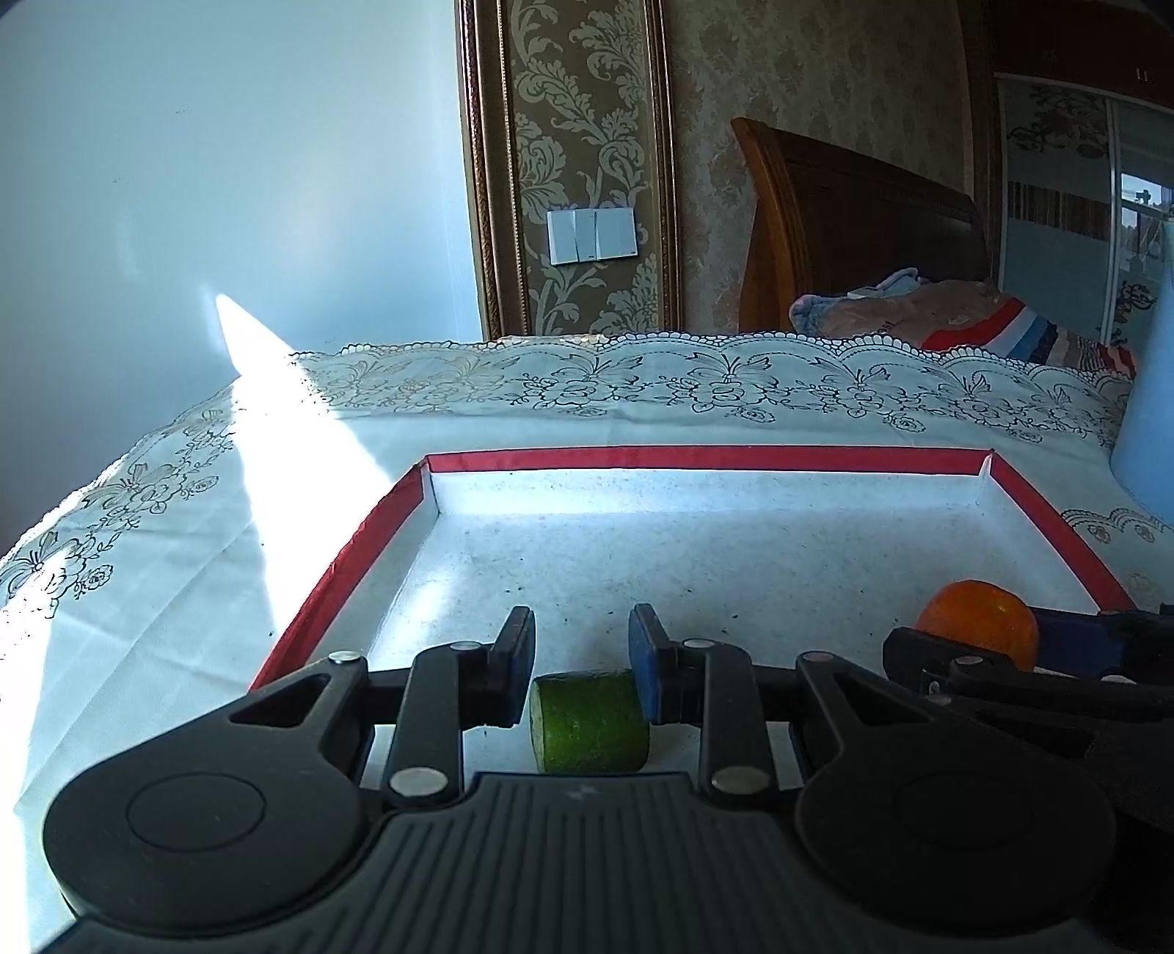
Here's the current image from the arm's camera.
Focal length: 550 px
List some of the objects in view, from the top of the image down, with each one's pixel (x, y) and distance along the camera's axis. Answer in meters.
- wooden bed headboard: [829, 219], 1.089 m
- white light switch: [585, 220], 0.822 m
- white light switch: [560, 224], 0.802 m
- white light switch: [615, 235], 0.864 m
- striped blanket: [946, 315], 1.081 m
- white tray with red rim: [778, 554], 0.236 m
- orange fruit: [976, 613], 0.127 m
- green cucumber piece: [582, 723], 0.136 m

